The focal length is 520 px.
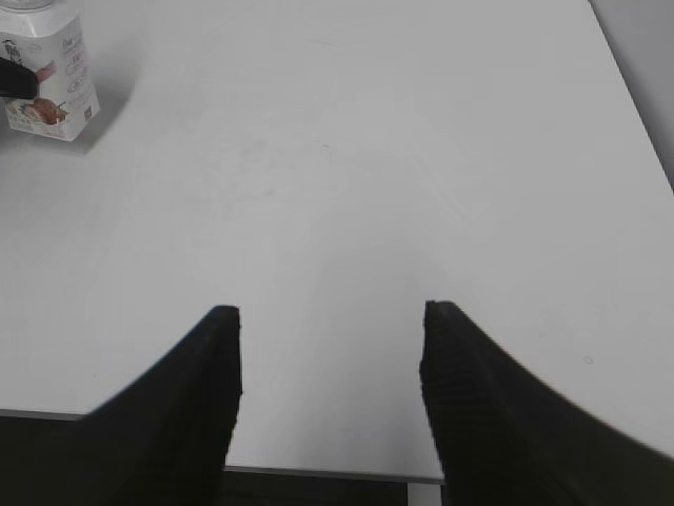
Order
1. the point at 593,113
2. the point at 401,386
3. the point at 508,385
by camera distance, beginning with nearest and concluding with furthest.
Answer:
the point at 508,385 → the point at 401,386 → the point at 593,113

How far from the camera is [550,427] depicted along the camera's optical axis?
71mm

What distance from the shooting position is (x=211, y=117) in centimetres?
47.7

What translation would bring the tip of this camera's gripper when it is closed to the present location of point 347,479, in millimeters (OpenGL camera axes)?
(6, -123, -193)

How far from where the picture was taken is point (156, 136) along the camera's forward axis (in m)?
0.46

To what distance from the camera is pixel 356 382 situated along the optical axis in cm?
34.1

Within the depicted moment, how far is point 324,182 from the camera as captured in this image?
1.443 ft

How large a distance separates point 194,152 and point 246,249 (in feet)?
0.37

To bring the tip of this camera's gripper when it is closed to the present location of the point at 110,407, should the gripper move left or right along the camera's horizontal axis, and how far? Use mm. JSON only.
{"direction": "left", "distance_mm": 33}

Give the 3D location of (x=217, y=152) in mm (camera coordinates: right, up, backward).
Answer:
(-107, 71, -452)

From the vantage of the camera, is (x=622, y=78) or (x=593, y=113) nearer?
(x=593, y=113)

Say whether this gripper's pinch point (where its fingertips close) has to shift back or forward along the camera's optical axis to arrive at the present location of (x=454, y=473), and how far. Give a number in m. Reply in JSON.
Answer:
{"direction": "back", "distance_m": 0.021}

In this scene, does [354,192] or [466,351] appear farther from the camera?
[354,192]

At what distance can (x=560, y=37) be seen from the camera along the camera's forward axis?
583mm

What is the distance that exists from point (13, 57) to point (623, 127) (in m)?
0.53

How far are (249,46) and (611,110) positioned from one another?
37.1 cm

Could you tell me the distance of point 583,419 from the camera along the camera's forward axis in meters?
0.07

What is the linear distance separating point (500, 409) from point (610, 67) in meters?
0.58

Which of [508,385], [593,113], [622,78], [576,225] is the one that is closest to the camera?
[508,385]

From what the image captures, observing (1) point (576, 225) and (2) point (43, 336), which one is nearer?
(2) point (43, 336)

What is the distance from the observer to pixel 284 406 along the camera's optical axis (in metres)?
0.33

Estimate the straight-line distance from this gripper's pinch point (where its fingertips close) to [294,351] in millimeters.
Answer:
238

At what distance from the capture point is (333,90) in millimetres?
510

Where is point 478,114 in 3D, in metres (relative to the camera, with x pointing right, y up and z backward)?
(0.134, 0.115, -0.500)

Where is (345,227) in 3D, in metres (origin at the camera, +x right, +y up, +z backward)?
(0.005, 0.005, -0.414)

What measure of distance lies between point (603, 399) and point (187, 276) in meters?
0.30

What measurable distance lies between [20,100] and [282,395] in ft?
1.00
